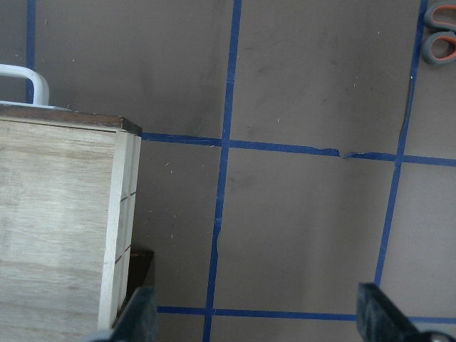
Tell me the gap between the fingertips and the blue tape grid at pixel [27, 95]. 38.6 centimetres
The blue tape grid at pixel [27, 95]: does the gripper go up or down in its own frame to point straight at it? up
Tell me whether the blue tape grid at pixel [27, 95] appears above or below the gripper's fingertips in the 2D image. above
